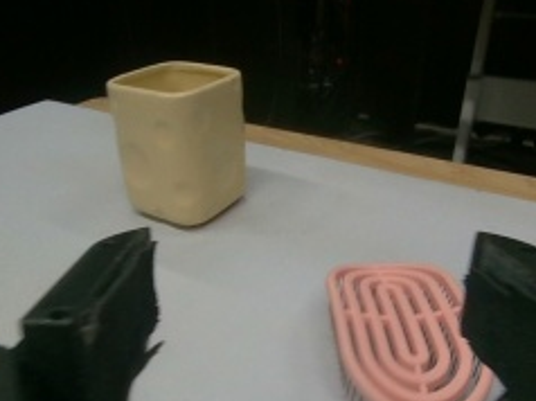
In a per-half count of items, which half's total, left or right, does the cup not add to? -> Right
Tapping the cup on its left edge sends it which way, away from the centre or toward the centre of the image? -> Toward the centre
